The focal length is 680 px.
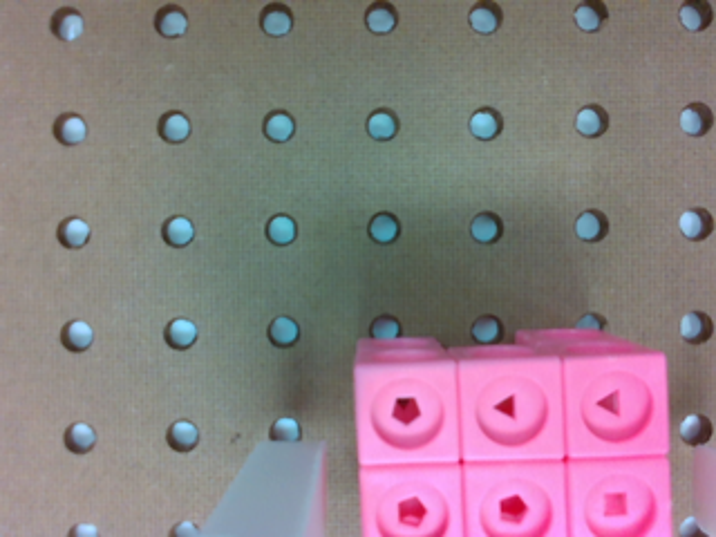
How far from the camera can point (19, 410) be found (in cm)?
17.1

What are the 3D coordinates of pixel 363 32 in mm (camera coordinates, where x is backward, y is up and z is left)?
(-167, 57, -1)

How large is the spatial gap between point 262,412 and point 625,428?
0.08m

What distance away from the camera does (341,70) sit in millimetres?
167

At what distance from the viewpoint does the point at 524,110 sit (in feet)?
0.55

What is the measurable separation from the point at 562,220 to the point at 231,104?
86mm

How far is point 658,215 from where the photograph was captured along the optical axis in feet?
0.55

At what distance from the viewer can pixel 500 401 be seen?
0.435 ft

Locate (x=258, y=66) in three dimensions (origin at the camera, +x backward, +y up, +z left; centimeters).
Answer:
(-16.7, 4.9, 2.5)

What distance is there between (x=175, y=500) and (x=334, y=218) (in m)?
0.08

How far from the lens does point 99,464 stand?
171 millimetres

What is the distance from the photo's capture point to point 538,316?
0.555 feet

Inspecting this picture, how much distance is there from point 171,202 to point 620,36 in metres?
0.12

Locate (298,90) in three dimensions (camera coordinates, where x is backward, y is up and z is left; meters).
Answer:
(-0.167, 0.043, 0.015)

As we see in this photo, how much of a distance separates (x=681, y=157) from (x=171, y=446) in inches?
5.64

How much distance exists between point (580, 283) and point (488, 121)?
4.6 cm

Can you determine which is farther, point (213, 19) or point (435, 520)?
point (213, 19)

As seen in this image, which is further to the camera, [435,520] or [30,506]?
[30,506]

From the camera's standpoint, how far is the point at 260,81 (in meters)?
0.17

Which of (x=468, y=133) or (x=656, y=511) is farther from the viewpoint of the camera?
(x=468, y=133)

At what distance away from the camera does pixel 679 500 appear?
0.17m
